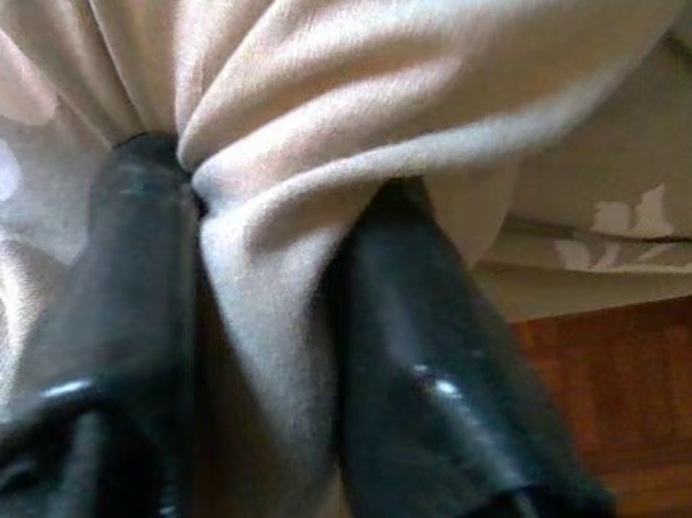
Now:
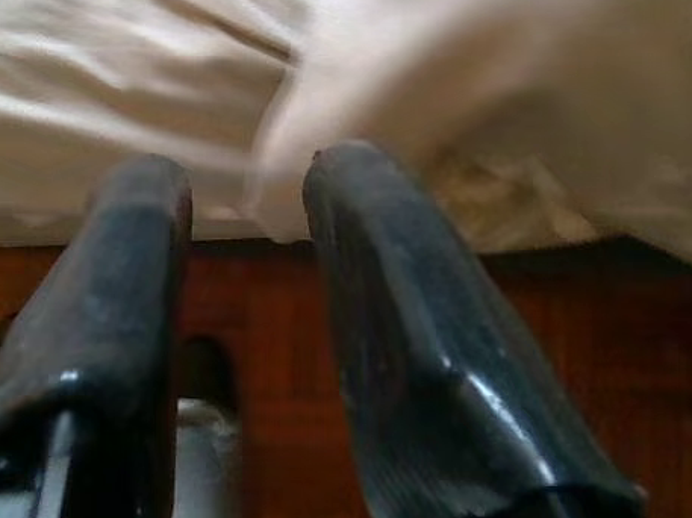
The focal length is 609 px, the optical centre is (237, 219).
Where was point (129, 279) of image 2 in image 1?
on the gripper
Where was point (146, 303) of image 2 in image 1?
on the gripper
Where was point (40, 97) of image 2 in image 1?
out of view
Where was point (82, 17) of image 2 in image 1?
out of view
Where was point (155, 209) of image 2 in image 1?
on the gripper
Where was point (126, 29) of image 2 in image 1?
out of view
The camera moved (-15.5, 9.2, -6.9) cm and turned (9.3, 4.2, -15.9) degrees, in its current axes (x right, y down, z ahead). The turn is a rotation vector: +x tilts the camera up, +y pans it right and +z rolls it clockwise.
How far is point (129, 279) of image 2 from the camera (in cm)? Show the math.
Match in image 1: it moves with the camera, so can't triangulate
Depth: about 6.2 cm
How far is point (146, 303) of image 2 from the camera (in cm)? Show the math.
Match in image 1: it moves with the camera, so can't triangulate
Depth: about 6.1 cm
